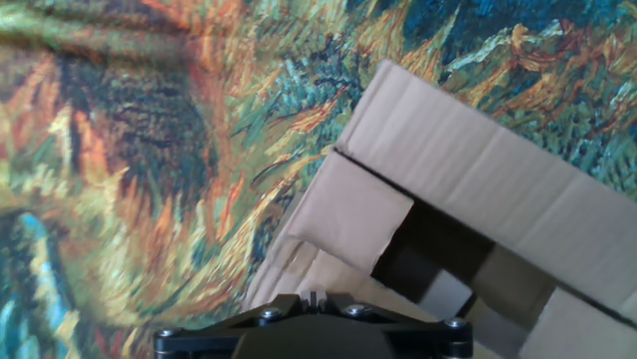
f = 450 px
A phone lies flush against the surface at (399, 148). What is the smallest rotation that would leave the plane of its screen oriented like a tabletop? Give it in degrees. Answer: 14
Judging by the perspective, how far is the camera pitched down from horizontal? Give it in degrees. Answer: 83
